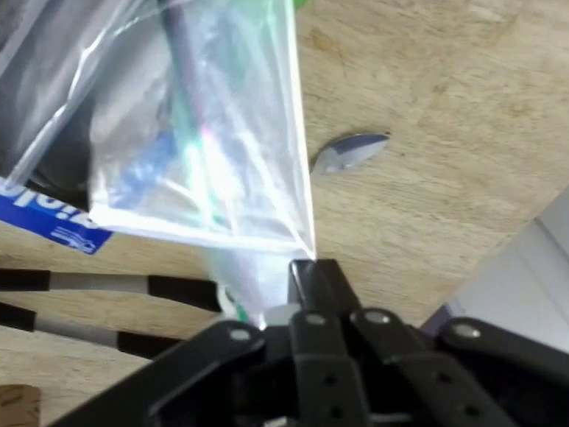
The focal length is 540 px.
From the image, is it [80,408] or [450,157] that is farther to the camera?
[450,157]

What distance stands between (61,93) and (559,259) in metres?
0.726

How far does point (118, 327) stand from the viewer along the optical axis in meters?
0.478

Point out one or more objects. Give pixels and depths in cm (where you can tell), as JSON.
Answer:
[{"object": "bag", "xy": [232, 147]}, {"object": "spoon", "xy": [350, 152], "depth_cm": 38.0}]

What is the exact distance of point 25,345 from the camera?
1.530 ft

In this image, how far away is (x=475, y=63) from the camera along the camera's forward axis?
0.363 metres

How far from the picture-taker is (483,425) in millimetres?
87

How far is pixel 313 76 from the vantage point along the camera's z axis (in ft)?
1.126

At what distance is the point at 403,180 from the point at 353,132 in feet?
0.224

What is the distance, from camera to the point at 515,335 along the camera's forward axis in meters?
0.125

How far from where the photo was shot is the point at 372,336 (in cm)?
12.2

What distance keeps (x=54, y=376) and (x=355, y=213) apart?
336 millimetres

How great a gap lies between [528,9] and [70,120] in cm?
27.4

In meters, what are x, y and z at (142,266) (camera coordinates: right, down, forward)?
(-0.116, 0.044, 0.430)

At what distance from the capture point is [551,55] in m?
0.371

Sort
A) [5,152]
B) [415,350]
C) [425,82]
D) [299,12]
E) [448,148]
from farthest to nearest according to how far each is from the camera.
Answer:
[448,148] > [425,82] > [299,12] > [5,152] > [415,350]

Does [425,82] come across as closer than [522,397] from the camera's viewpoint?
No

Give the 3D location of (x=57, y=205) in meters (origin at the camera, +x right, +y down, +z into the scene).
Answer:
(-0.118, -0.004, 0.268)
